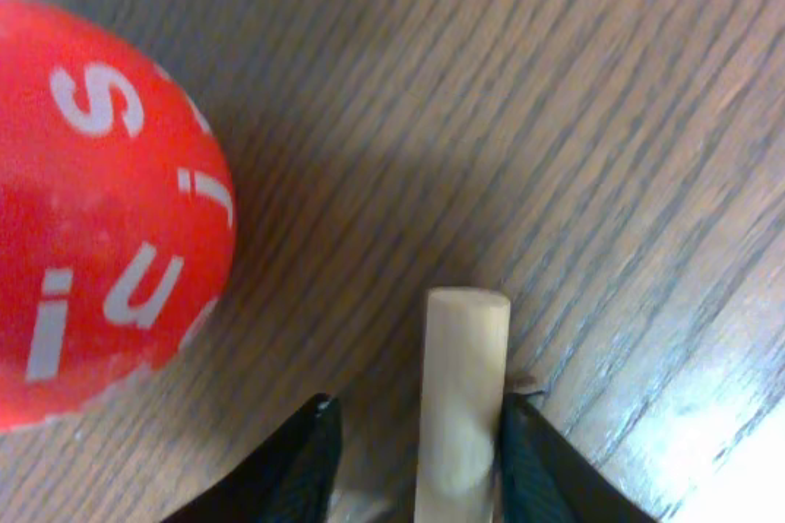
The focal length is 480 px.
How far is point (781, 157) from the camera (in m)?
0.086
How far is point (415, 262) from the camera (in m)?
0.098
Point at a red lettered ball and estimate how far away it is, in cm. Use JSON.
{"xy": [92, 193], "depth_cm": 5.5}
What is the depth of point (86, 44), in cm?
6.2
